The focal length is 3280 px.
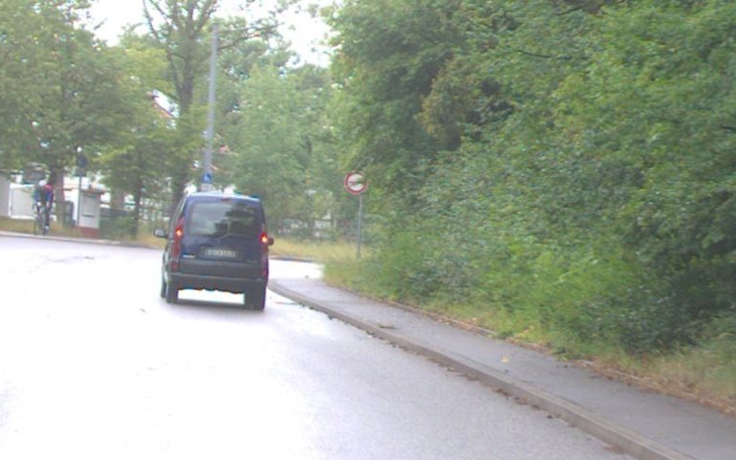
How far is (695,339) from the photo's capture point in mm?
35654

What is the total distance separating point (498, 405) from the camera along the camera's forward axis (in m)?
28.5

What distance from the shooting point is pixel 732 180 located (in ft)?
89.8

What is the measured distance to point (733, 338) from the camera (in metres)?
32.0

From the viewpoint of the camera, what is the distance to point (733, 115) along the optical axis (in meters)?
27.9

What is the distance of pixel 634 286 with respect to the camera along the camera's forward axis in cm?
3799

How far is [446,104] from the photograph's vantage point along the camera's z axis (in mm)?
61109

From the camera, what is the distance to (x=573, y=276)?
4238 centimetres

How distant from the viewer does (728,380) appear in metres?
29.7
